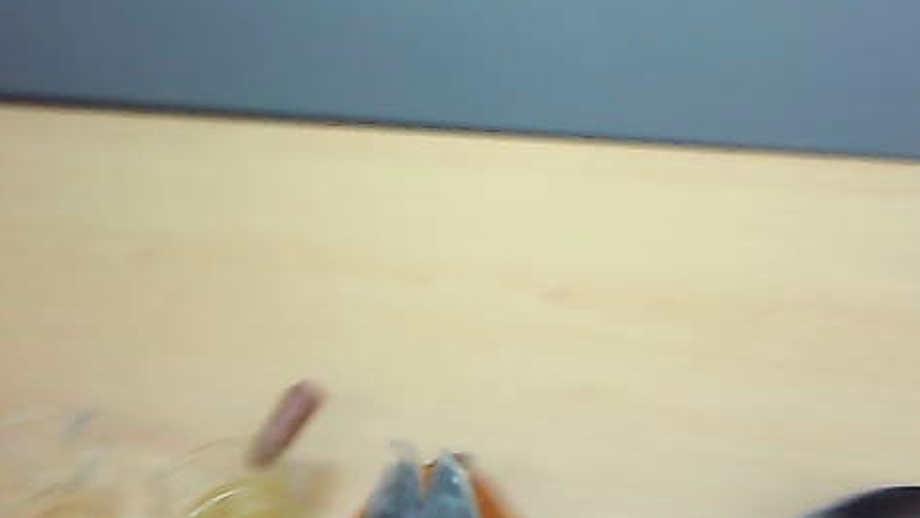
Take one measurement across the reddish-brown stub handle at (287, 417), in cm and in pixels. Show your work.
Actual size ≈ 5.0 cm
Opposite edges: (250, 463), (315, 384)
Apparent size = √((315 − 250)² + (463 − 384)²) = 102 px
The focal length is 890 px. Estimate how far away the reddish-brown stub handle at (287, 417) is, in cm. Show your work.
Distance from the camera = focal length × actual size ÷ apparent size = 890 × 5.0 ÷ 102 = 43.6 cm
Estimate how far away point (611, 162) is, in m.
0.731
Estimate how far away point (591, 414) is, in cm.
50.6
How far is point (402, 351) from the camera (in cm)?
55.8
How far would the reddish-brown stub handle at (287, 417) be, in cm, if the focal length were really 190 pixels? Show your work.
Distance from the camera = focal length × actual size ÷ apparent size = 190 × 5.0 ÷ 102 = 9.3 cm
